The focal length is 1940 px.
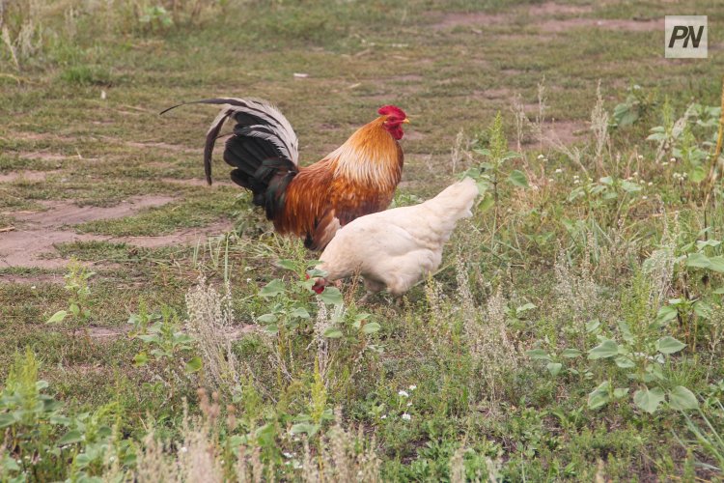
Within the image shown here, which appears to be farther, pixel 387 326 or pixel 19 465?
pixel 387 326

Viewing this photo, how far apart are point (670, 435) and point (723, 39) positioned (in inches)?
670

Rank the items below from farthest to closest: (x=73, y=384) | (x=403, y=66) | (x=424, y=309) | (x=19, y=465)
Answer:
(x=403, y=66)
(x=424, y=309)
(x=73, y=384)
(x=19, y=465)

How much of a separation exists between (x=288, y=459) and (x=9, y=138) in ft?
32.3

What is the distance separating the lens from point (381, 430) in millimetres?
7637

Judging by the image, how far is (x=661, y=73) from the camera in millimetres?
20937

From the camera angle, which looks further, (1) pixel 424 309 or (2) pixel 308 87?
(2) pixel 308 87

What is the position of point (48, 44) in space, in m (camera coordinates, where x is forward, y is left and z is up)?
(21.11, 3.41, 2.14)

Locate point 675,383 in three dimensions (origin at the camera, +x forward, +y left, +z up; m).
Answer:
(7.70, -1.24, -0.57)

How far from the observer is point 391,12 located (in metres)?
26.6

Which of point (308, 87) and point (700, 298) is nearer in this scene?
point (700, 298)

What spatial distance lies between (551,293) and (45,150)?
7126 millimetres

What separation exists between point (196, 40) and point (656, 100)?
8091mm

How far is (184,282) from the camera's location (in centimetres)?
1101

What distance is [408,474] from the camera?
7.05 metres

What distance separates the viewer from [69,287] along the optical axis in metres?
8.93

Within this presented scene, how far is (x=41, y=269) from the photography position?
1138 cm

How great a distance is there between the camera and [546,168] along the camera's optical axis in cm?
1471

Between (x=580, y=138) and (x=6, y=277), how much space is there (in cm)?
688

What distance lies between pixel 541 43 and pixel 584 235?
43.8 ft

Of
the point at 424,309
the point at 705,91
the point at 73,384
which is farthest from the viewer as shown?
the point at 705,91

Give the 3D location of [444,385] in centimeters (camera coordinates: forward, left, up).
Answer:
(795, -34, -59)

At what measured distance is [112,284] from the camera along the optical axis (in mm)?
11070
